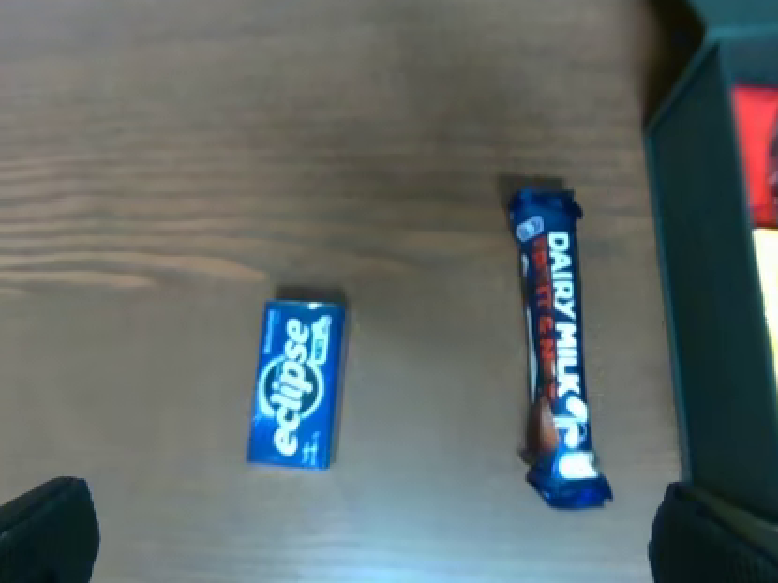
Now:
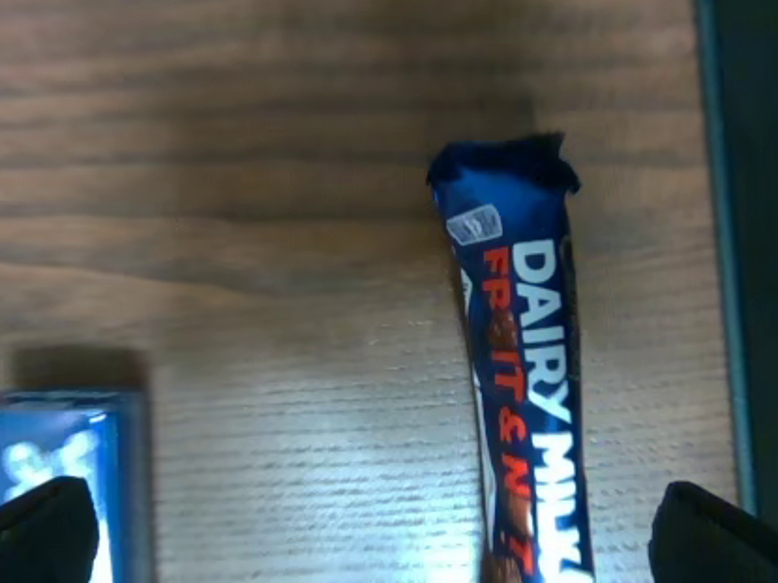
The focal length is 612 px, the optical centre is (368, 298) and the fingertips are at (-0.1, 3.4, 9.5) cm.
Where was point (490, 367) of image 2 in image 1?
[535, 296]
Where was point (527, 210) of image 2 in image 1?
[556, 221]
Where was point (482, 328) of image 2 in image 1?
[532, 278]
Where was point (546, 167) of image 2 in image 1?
[567, 204]
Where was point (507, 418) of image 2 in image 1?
[543, 320]
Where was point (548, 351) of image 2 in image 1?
[564, 283]
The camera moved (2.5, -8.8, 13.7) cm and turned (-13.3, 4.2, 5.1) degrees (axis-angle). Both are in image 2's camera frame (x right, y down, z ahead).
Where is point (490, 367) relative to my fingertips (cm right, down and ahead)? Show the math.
In image 1: (535, 296)
Lens distortion: small
Without the rotation = (535, 296) rotated by (13.3, -4.2, -5.1) degrees = (485, 139)
Shift in y = 139 - 367 = -228 px
Pixels from centre = 139 - 298 = -159 px
Depth = (focal length * move down - pixels from centre * move ahead) / shift = (612 * (-8.8) - (-159) * 13.7) / (-228) = (-5385.6 - (-2178.3)) / (-228) = -3207.3 / (-228) = 14.1 cm
Right of the camera = (x - centre x) * depth / focal length = (490 - 368) * 14.1 / 612 = 2.8 cm
Down from the camera = (y - centre y) * depth / focal length = (367 - 298) * 14.1 / 612 = 1.6 cm
From the fingertips = (right, down, depth) - fingertips = (2.8, 1.6, 14.1) - (-0.1, 3.4, 9.5) = (2.9, -1.8, 4.6) cm
Between the fingers? no
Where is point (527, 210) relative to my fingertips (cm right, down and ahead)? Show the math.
In image 1: (556, 221)
Lens distortion: small
Without the rotation = (556, 221) rotated by (13.3, -4.2, -5.1) degrees = (503, 57)
Shift in y = 57 - 210 = -153 px
Pixels from centre = 57 - 298 = -241 px
Depth = (focal length * move down - pixels from centre * move ahead) / shift = (612 * (-8.8) - (-241) * 13.7) / (-153) = (-5385.6 - (-3301.7)) / (-153) = -2083.9 / (-153) = 13.6 cm
Right of the camera = (x - centre x) * depth / focal length = (527 - 368) * 13.6 / 612 = 3.5 cm
Down from the camera = (y - centre y) * depth / focal length = (210 - 298) * 13.6 / 612 = -2.0 cm
From the fingertips = (right, down, depth) - fingertips = (3.5, -2.0, 13.6) - (-0.1, 3.4, 9.5) = (3.6, -5.4, 4.1) cm
Between the fingers? no
